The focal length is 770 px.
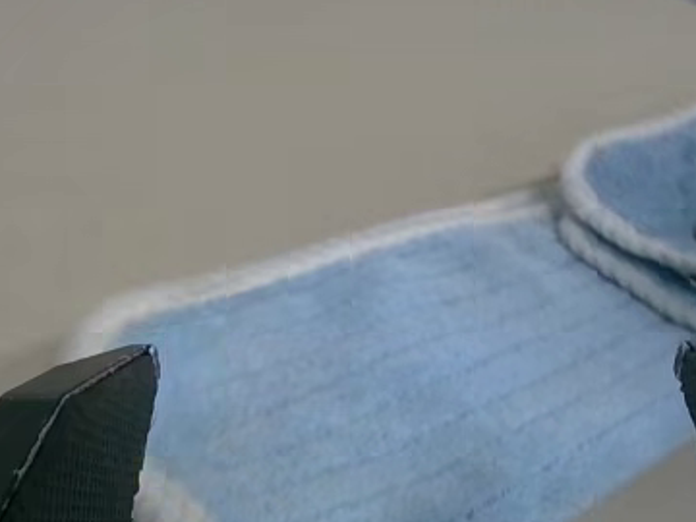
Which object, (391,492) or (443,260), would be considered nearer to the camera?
(391,492)

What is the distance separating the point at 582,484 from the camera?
0.18 m

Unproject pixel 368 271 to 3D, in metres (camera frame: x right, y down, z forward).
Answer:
(0.006, 0.004, 0.233)

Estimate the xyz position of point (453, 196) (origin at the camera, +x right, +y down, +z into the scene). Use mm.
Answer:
(40, -24, 291)

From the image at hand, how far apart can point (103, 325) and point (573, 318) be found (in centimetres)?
13.7

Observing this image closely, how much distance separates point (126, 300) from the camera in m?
0.21

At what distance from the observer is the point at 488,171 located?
1.038 feet

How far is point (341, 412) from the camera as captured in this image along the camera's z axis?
0.602 feet

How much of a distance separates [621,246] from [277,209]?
121 millimetres

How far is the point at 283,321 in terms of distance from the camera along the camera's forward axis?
20.7cm

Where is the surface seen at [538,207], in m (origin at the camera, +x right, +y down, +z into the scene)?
(0.072, -0.020, 0.288)

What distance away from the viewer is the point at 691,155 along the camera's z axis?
31.5 cm

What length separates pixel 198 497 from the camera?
15.4 cm

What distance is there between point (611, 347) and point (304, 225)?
0.10 m

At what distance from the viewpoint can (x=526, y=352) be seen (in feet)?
0.71

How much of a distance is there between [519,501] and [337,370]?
56 millimetres

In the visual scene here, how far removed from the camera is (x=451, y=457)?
0.583ft

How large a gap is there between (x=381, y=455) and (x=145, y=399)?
0.09 m

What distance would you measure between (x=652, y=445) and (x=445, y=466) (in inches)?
2.33
